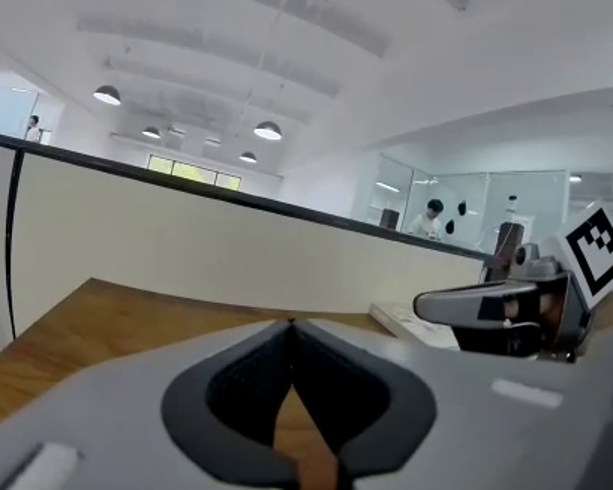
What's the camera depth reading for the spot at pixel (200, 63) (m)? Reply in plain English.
Around 3.18 m.
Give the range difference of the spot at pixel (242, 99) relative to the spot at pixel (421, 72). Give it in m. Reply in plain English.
2.21 m behind.
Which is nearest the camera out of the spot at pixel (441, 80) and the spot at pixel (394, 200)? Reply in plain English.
The spot at pixel (441, 80) is the nearer one.
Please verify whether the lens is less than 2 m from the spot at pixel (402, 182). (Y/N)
N
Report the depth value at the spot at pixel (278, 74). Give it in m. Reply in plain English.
The camera is 3.47 m from the spot at pixel (278, 74).
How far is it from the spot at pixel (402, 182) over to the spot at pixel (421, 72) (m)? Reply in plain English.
roughly 2.23 m
